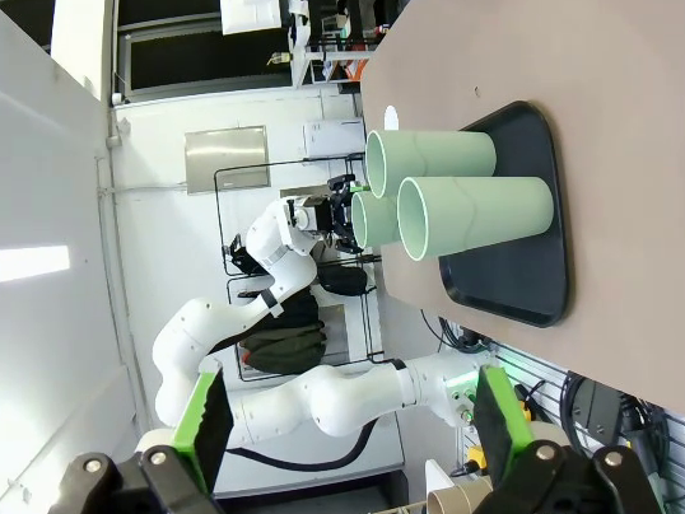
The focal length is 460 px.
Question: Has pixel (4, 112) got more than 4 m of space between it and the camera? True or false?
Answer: false

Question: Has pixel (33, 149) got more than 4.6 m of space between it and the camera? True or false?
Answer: false

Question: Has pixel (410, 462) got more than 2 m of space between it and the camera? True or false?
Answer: true

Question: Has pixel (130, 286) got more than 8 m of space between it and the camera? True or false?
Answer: false

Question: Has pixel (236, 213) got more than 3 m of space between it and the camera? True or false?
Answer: true

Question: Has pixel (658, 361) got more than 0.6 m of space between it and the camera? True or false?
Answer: false

